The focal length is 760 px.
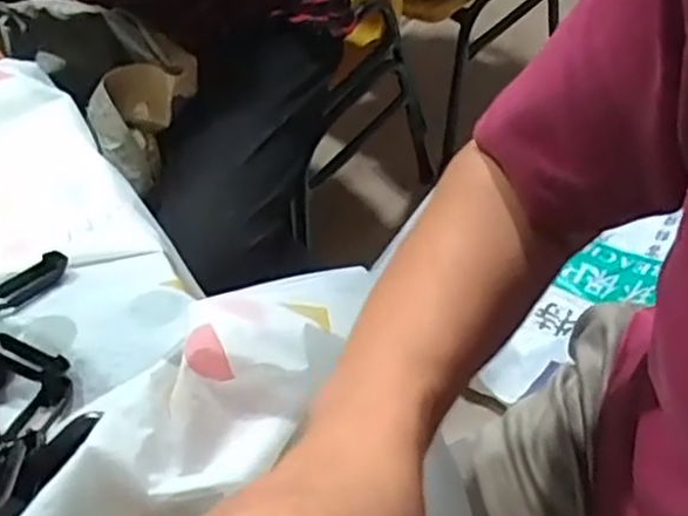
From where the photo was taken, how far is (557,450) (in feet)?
1.621

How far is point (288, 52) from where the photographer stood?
0.799 meters

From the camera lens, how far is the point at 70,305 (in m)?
0.472

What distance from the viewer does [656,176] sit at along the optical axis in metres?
0.322

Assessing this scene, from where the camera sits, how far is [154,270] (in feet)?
1.645

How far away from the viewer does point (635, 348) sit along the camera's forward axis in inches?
19.45

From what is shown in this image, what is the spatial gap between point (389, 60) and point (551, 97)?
2.473 feet

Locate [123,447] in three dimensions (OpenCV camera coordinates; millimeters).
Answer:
(-109, 94, 376)

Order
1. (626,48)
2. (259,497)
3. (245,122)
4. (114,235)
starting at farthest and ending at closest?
(245,122) > (114,235) > (626,48) > (259,497)

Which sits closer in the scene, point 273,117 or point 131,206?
point 131,206

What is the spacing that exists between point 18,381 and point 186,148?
382mm

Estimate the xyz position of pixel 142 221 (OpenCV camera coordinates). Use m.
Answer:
(-0.143, -0.026, 0.538)

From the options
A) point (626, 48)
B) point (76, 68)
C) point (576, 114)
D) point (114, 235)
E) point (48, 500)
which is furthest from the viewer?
point (76, 68)

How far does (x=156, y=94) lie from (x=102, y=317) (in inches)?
13.11

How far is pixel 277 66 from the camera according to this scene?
2.608 feet

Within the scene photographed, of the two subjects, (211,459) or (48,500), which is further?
(211,459)

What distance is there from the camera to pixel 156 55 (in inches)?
30.95

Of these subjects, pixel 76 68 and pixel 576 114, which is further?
pixel 76 68

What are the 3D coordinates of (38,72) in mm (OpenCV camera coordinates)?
(-259, -157, 640)

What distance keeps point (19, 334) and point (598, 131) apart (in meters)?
0.344

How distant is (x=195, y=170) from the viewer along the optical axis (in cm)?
75.5

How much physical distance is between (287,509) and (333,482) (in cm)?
1.9

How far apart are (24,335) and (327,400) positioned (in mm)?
242
